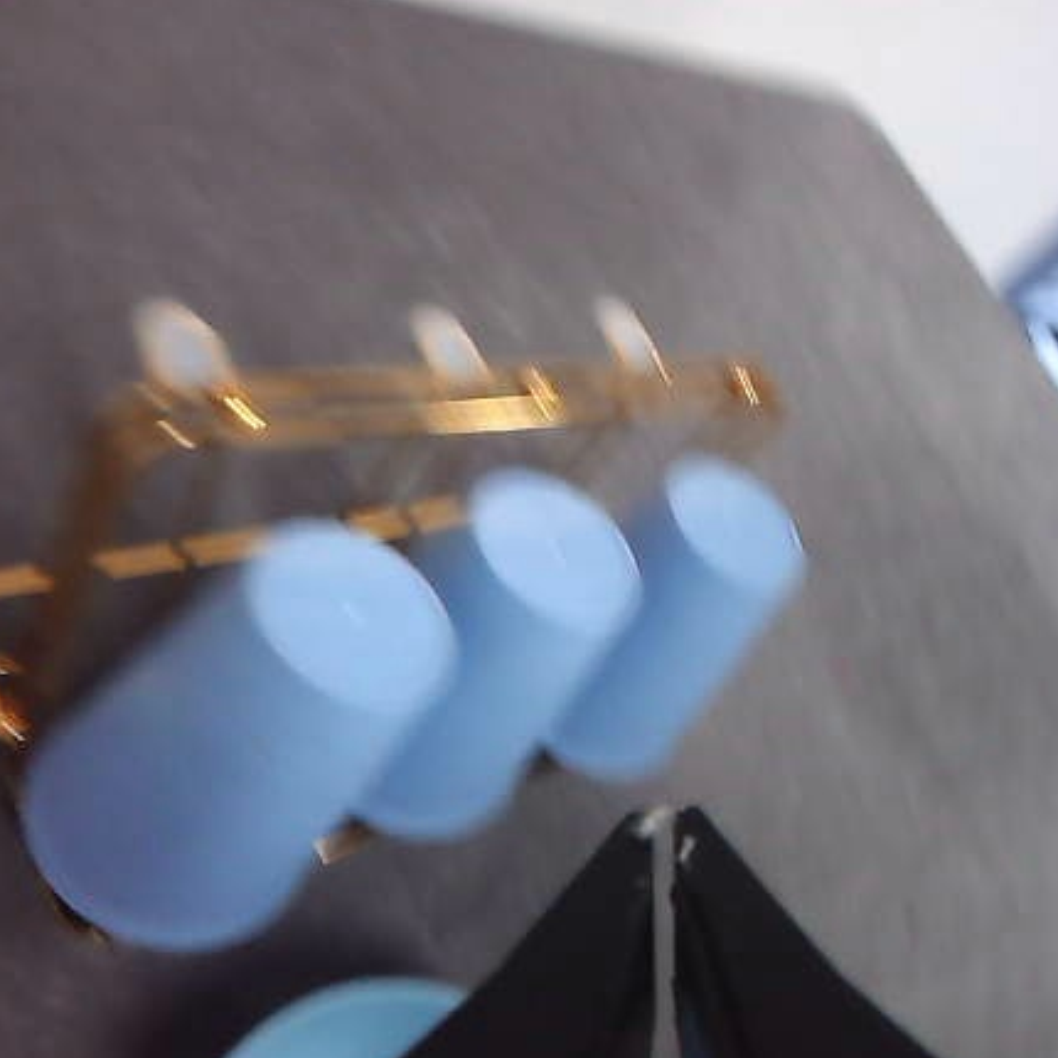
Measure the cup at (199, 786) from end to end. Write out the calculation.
Real size ~ 12.9 cm
Edge pixels: (72, 904), (423, 581)
Size in pixels = sqrt((423 - 72)**2 + (904 - 581)**2) = 477 px
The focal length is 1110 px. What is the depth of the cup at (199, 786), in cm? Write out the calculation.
Depth = focal length * real size / size in pixels = 1110 * 12.9 / 477 = 30.0 cm
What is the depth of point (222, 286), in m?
0.52
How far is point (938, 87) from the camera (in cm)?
113.7
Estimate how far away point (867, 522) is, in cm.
70.5
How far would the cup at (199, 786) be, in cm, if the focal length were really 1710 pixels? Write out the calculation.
Depth = focal length * real size / size in pixels = 1710 * 12.9 / 477 = 46.2 cm
